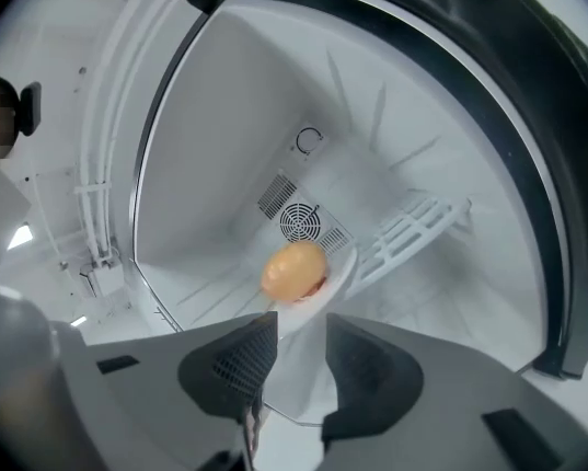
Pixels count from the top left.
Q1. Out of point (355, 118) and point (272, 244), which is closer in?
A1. Point (355, 118)

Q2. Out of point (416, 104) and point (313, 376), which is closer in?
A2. Point (416, 104)

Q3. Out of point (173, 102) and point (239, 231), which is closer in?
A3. Point (173, 102)

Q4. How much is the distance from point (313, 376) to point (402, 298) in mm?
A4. 233 mm

